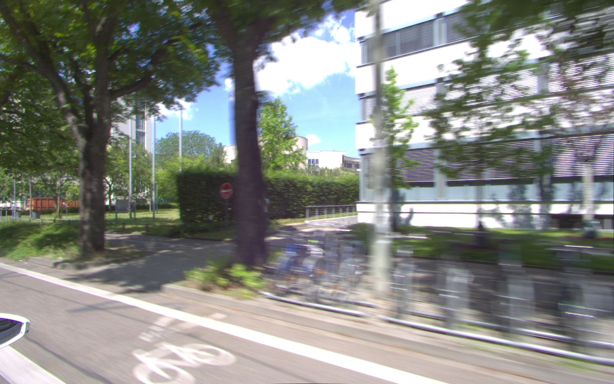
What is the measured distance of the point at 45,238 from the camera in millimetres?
9975

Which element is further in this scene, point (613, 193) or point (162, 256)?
point (613, 193)

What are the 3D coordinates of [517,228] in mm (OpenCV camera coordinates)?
(9192, 1305, 13761)

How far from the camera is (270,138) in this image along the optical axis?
1151 inches

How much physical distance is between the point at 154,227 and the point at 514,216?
685 inches

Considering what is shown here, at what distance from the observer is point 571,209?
503 inches

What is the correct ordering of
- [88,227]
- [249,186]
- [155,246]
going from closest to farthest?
[249,186] < [88,227] < [155,246]

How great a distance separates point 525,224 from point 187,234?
1463 cm

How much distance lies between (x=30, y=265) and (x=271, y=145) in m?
25.1

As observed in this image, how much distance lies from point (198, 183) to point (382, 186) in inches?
469

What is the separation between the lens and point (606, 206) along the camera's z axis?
40.1ft

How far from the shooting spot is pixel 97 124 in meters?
9.33

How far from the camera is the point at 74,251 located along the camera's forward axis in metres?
9.31

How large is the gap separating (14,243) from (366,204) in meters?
14.8

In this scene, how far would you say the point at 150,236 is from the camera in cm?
1414

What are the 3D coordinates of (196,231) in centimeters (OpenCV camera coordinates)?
(-491, 144, 1390)

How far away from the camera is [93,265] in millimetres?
8056

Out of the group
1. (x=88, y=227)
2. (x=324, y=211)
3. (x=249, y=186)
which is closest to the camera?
(x=249, y=186)

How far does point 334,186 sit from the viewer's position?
1004 inches

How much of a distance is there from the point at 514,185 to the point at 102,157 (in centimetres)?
1586

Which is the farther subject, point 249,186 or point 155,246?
point 155,246

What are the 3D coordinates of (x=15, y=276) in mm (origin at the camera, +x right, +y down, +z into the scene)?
(-6378, 1639, 6863)

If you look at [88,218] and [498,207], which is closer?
[88,218]
